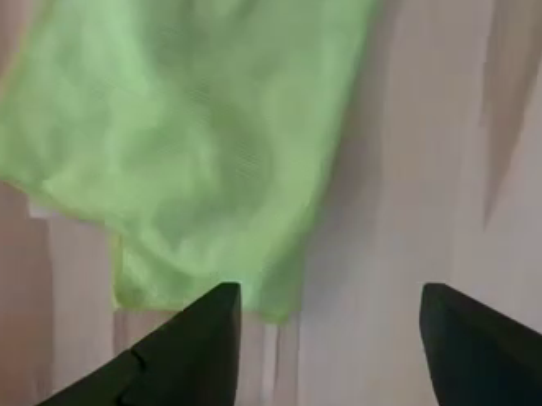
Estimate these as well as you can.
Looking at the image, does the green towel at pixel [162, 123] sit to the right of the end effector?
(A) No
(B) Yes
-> A
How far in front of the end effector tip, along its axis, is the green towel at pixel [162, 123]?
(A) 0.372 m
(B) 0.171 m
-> B
